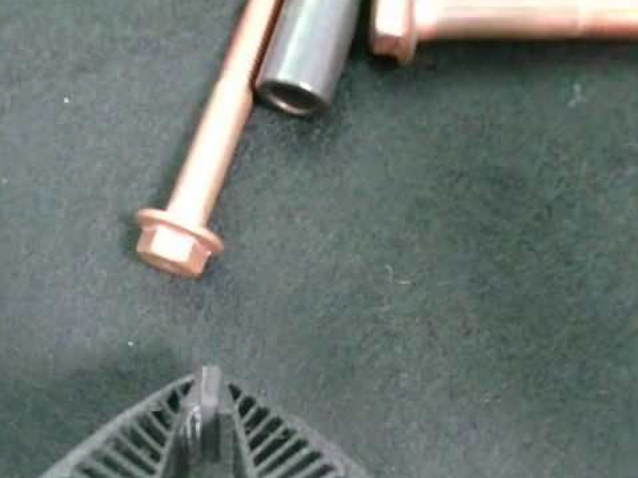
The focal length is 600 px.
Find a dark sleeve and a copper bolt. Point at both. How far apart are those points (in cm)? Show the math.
Dark sleeve: at (305, 52), depth ~ 13.2 cm
Copper bolt: at (209, 136), depth ~ 13.7 cm
Gap in the image plane ~ 2.7 cm
Depth gap = 13.7 - 13.2 = 0.5 cm
Straight-line distance = sqrt(gap in the image plane**2 + depth gap**2) = sqrt(2.7**2 + 0.5**2) = 2.7 cm
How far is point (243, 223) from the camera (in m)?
0.143
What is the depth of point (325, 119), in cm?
14.4
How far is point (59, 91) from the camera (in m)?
0.153
